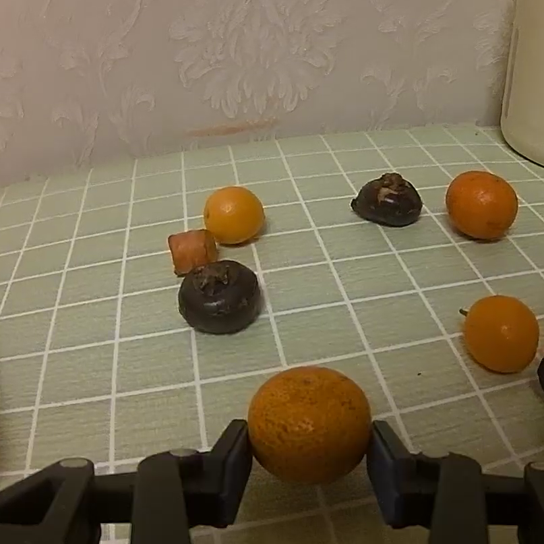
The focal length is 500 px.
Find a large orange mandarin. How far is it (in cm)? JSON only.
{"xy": [231, 209], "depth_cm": 26.8}
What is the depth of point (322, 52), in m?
0.382
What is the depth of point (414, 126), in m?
0.446
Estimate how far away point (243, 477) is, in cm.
12.9
